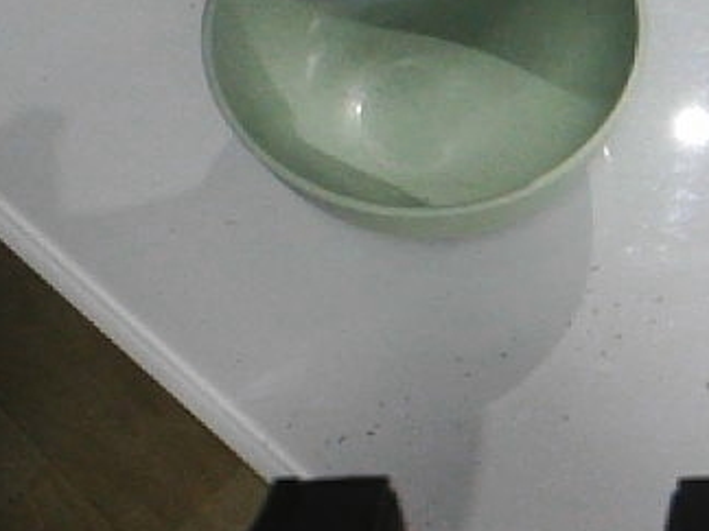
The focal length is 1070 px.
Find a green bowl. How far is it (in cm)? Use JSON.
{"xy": [436, 114], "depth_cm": 37.0}
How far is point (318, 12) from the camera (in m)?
0.358
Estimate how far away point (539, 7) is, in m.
0.367
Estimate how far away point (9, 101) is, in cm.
38.3
